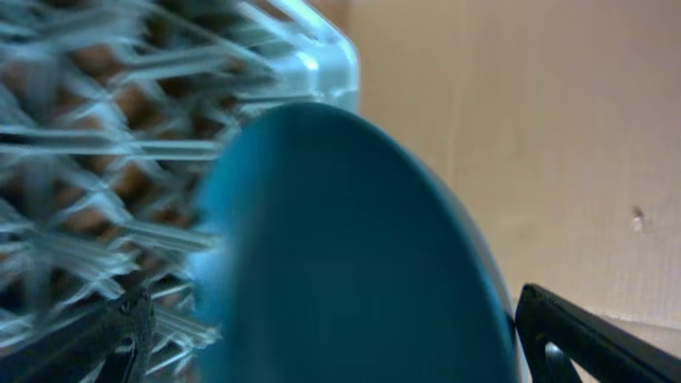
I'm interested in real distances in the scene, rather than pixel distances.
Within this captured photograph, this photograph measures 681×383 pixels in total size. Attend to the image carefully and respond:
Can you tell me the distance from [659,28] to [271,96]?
40.8 centimetres

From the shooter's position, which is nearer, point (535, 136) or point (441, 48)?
point (535, 136)

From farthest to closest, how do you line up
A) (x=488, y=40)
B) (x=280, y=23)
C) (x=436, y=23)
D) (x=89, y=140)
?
(x=436, y=23) > (x=488, y=40) > (x=280, y=23) > (x=89, y=140)

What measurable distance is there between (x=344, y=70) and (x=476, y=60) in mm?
213

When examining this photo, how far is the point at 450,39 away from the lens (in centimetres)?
45.9

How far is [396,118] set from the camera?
1.639 ft

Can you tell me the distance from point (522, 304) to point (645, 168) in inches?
15.87

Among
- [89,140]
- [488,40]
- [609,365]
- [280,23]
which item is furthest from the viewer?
[488,40]

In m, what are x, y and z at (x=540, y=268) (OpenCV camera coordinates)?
(0.247, 0.096, 0.417)

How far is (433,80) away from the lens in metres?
0.472

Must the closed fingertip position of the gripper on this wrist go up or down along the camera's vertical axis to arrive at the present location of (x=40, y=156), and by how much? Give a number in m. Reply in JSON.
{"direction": "up", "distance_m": 0.053}

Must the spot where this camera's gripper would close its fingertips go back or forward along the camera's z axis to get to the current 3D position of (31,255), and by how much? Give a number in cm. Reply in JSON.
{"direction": "forward", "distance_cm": 9.3}

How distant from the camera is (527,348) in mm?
84

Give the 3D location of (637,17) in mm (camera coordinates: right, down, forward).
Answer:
(322, -184, 367)

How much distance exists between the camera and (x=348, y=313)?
134mm

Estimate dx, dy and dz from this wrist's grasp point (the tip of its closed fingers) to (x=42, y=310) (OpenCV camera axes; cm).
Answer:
(-16.8, 3.4, 10.0)

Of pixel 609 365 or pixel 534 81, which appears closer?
pixel 609 365

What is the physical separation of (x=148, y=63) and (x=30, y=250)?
0.434 ft

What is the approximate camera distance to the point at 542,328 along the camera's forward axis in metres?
0.079

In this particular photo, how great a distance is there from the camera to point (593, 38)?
38.5 cm

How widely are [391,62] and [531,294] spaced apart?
468 mm

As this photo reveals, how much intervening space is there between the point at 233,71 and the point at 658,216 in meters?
0.453

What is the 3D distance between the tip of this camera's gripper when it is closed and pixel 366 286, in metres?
0.036

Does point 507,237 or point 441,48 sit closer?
point 507,237

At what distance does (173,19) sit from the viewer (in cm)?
23.2

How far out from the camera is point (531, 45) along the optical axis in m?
0.415

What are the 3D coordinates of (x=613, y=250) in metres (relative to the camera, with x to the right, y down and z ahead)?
(0.309, 0.068, 0.383)
